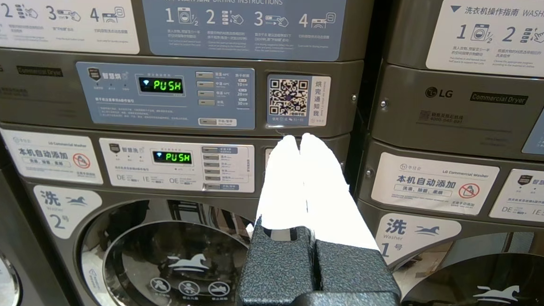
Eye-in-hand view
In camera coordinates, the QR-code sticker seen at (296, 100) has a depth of 497 millimetres.
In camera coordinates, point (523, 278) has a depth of 646 millimetres.
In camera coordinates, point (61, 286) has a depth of 827 millimetres.
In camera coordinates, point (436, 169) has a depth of 519 millimetres.
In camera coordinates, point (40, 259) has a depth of 776 millimetres.
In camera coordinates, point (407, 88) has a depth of 465 millimetres.
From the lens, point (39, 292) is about 815 millimetres away.
